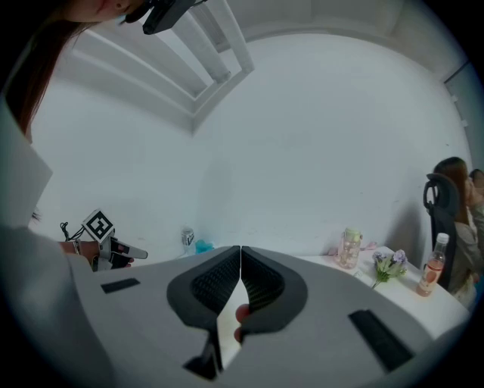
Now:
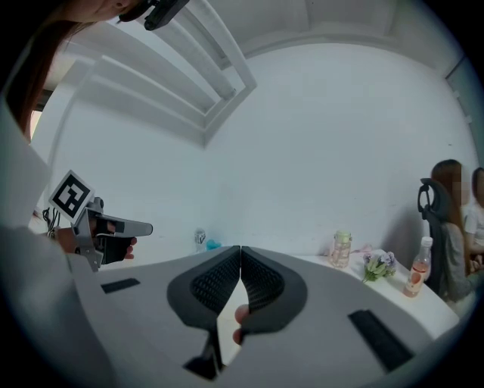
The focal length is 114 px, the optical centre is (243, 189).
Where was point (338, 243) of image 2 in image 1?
[347, 242]
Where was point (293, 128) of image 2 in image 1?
[295, 113]
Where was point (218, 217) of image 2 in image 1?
[209, 213]
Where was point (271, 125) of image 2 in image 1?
[271, 109]
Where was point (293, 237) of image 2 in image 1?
[295, 235]
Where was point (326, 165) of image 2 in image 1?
[332, 155]
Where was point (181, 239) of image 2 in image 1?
[165, 239]
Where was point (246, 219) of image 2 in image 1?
[241, 215]
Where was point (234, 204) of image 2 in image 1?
[226, 198]
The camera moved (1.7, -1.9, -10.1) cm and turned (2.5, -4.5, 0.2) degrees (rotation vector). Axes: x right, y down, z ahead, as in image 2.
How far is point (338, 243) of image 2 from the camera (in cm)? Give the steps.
Match in image 1: (347, 242)
Lens distortion: too large to triangulate
Depth ≈ 39.6 cm
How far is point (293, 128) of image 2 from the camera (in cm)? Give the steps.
Match in image 1: (295, 113)
Lens distortion: too large to triangulate
Depth ≈ 61.5 cm
